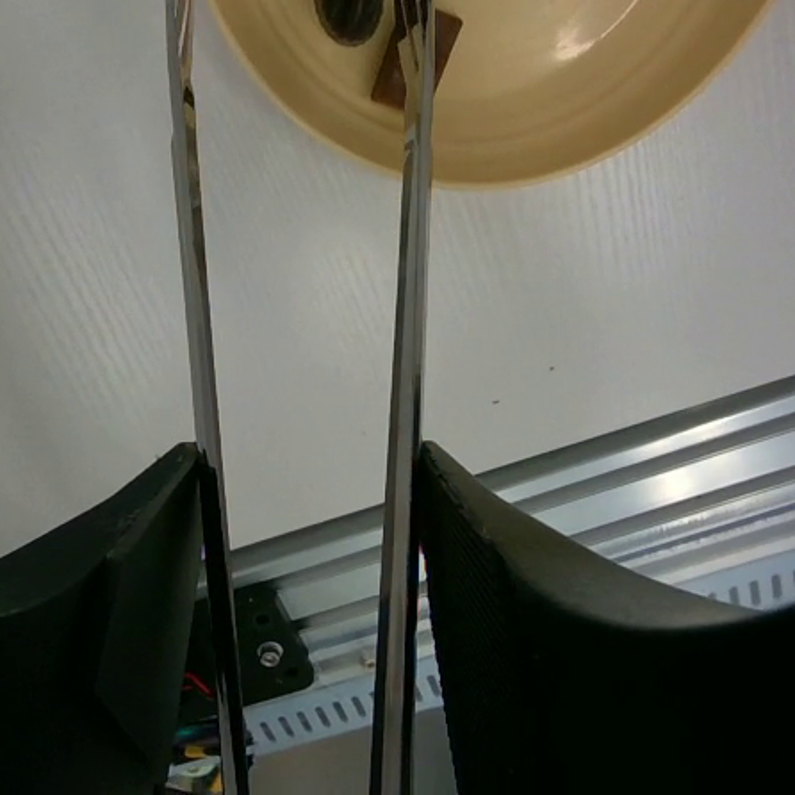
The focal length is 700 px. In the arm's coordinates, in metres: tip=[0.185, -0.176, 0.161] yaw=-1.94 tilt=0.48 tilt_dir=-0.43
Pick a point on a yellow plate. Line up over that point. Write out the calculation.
Yellow plate: at (590, 36)
Spot straight below the gripper: (297, 276)
Gap right in the image ≈ 0.105 m
Gap up in the image ≈ 0.089 m
Image right, in the arm's axes = (cos(yaw), sin(yaw)) = (cos(-1.94), sin(-1.94)) = (-0.361, -0.933)
Image up, in the arm's axes = (-sin(yaw), cos(yaw)) = (0.933, -0.361)
Move = gap right × image right + gap up × image up = 0.105 × (-0.361, -0.933) + 0.089 × (0.933, -0.361) = (0.045, -0.130) m
Goal = tip + move = (0.185, -0.176) + (0.045, -0.130) = (0.230, -0.306) m
Distance to move = √(0.045² + (-0.130)²) = 0.138 m
Lined up before moving (within 0.02 m)? 0.138 ≥ 0.02, so no
